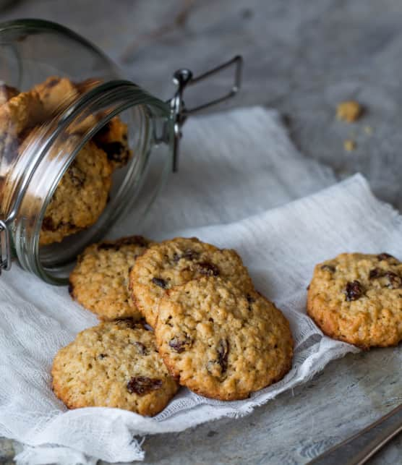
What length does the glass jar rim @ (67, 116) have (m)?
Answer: 0.107 m
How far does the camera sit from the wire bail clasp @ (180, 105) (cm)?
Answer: 58.6 cm
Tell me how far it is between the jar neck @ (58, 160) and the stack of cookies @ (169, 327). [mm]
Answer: 101 mm
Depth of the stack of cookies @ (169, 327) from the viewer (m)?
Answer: 0.503 m
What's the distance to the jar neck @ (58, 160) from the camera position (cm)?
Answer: 52.0 cm
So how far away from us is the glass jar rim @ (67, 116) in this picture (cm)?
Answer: 52.5 cm
